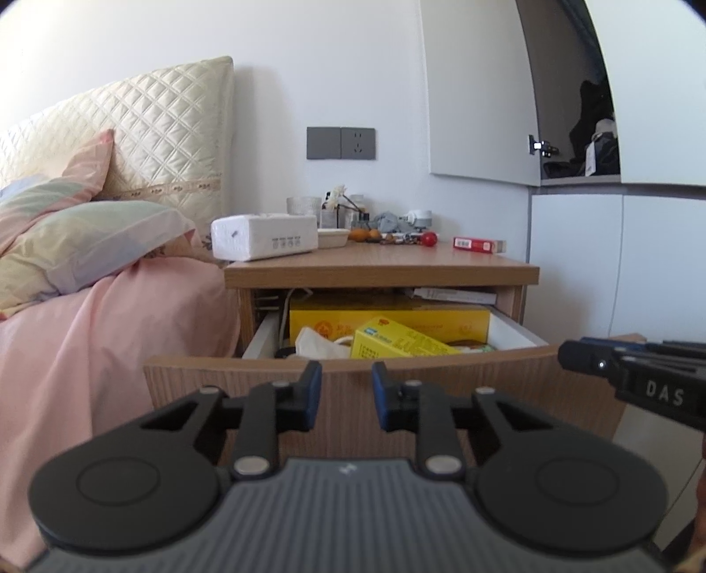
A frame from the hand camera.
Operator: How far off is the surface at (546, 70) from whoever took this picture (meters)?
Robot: 0.711
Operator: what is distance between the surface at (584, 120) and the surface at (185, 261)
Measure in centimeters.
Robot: 115.1
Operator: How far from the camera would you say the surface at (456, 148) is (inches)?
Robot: 30.1
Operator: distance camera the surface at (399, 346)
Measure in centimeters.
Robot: 32.6
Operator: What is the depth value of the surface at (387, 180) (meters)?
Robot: 0.792
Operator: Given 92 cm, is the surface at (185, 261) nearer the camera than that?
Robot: Yes.
